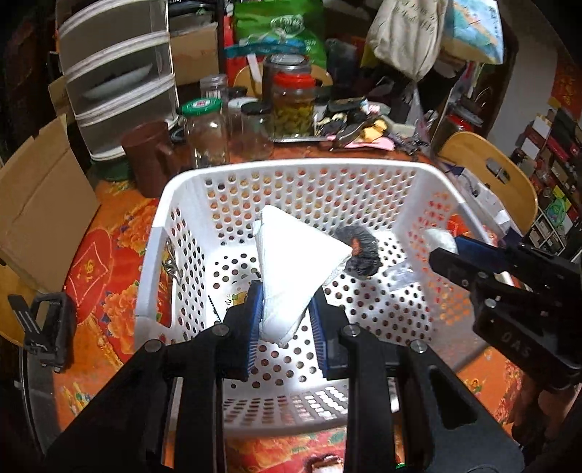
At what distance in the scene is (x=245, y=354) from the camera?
69 millimetres

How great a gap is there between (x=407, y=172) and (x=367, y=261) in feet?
0.376

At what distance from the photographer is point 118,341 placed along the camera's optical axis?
7.54 inches

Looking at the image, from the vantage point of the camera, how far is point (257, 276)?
250 millimetres

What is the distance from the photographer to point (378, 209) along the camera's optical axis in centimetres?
26.2

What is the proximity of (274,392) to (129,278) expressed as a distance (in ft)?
0.765

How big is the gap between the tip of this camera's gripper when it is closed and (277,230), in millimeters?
35

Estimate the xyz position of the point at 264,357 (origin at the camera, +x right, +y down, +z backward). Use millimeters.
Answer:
(-22, 131, -200)

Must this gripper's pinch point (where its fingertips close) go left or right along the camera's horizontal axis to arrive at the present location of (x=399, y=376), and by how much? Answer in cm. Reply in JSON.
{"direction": "right", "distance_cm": 4.1}

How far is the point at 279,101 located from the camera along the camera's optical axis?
393 mm

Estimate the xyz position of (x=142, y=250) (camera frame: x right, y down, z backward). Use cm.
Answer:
(-20.8, 3.2, -27.5)

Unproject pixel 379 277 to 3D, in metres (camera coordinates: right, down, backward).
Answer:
(0.121, 0.062, -0.264)

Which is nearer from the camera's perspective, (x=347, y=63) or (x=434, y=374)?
(x=434, y=374)

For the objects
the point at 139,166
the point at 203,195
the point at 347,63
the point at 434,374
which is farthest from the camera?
the point at 347,63

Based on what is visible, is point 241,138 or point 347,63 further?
point 347,63

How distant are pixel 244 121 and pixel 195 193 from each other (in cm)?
21.2

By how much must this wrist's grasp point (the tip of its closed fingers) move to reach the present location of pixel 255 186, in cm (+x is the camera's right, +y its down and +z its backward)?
(-3.0, -7.7, -8.5)

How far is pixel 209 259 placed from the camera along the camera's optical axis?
255 mm

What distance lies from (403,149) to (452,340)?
1.465ft

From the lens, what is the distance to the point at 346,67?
2.595ft

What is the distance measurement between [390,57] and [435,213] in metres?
0.610

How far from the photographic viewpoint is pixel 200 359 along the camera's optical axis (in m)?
0.059

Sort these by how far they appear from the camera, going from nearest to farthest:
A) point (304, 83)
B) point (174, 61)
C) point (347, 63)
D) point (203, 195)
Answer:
point (203, 195) < point (304, 83) < point (174, 61) < point (347, 63)

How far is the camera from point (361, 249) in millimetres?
250

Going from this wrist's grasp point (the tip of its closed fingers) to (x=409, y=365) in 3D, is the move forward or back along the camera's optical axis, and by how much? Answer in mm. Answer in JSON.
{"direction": "back", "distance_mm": 74}

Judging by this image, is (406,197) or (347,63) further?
(347,63)

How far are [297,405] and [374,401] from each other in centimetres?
13.4
